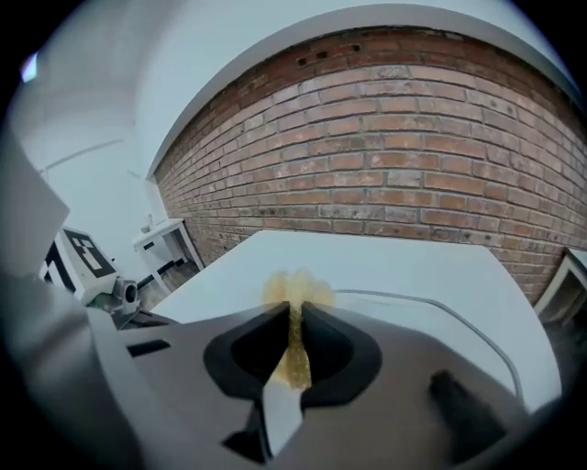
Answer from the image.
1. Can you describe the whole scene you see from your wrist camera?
My black gripper fingers are in front of me, with something yellowish between them, above a large white table. A thin grey cable runs across the tabletop, and a wall rises behind it. Off to the left there is a smaller white table and some equipment with a black-and-white marker on it.
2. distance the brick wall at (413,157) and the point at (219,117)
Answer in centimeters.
88.2 cm.
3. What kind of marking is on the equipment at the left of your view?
A blocky black-and-white pattern
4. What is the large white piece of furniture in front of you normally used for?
It is a table, normally used for putting things on or working at.
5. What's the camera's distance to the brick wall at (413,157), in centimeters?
31.0 cm.
